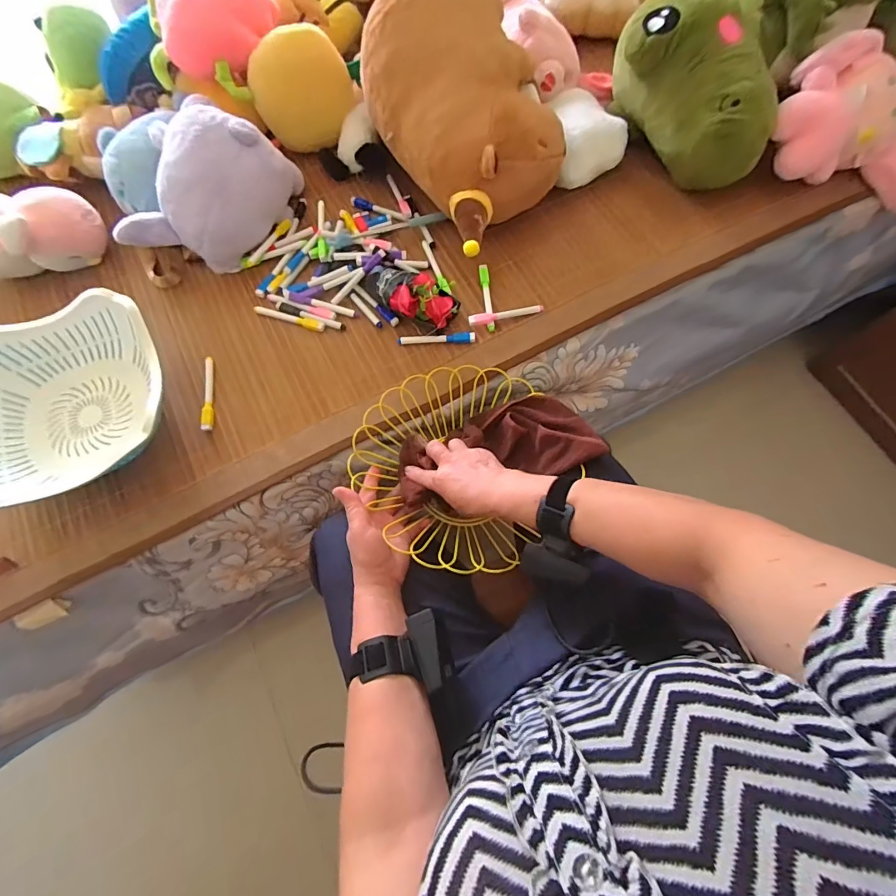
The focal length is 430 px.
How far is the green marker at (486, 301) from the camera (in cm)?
64.2
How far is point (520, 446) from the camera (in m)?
0.55
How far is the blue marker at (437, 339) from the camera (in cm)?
62.6
